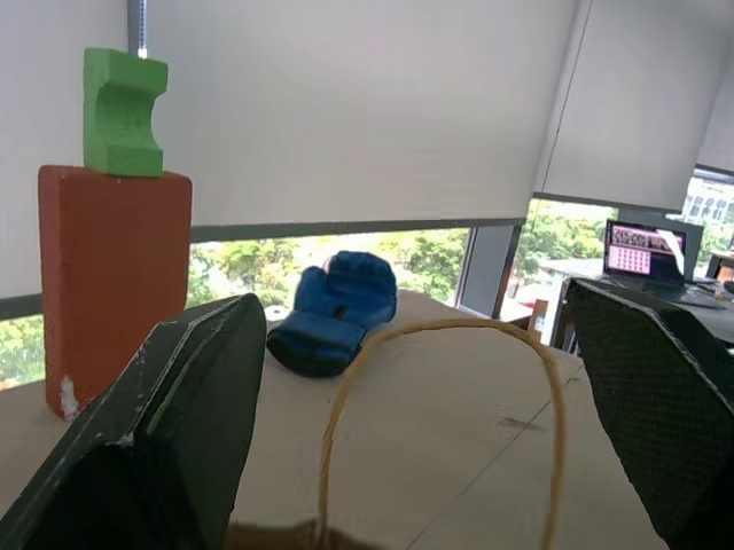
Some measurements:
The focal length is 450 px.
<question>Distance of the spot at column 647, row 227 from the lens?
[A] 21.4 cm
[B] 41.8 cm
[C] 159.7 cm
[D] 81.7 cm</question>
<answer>C</answer>
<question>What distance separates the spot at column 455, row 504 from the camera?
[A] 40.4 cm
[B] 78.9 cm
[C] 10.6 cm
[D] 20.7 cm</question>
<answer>A</answer>
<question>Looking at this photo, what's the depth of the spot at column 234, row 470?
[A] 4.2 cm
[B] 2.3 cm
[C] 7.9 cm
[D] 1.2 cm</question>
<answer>C</answer>
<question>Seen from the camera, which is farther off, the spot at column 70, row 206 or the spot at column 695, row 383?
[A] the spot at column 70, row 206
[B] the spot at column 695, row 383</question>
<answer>A</answer>
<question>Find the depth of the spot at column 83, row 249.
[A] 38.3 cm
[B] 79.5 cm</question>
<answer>A</answer>
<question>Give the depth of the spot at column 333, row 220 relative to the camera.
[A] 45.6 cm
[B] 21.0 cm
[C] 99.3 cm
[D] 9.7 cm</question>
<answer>C</answer>
